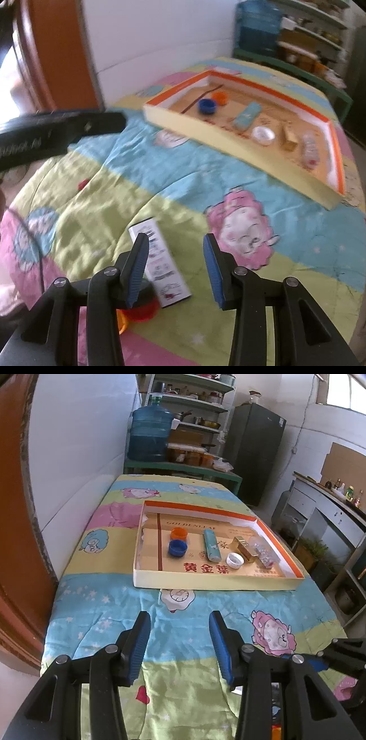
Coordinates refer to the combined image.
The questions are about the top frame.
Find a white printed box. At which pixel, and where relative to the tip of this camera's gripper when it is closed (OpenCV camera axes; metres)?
(160, 259), offset (-0.015, 0.018, 0.003)

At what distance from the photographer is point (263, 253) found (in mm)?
141

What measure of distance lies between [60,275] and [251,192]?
22.0 cm

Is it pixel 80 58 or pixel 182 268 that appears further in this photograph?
pixel 80 58

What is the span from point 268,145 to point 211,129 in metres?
0.095

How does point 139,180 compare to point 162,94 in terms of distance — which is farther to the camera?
point 162,94

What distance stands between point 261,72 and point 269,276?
2.096 ft

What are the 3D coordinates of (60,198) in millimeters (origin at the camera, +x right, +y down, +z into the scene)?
(-151, 17, 175)

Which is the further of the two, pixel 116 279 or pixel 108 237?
pixel 108 237

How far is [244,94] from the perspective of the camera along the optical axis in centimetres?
32.9

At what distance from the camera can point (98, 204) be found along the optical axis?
17.2 cm

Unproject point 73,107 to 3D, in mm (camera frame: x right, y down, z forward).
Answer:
(-191, -137, 243)

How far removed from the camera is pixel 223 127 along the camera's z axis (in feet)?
0.814

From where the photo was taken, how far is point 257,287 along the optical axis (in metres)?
0.063

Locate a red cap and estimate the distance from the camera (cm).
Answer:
(141, 309), 10.4 cm

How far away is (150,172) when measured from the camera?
0.199 metres

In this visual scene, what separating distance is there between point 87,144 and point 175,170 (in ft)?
0.485

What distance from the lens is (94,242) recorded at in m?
0.147

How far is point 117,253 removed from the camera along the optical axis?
141 millimetres
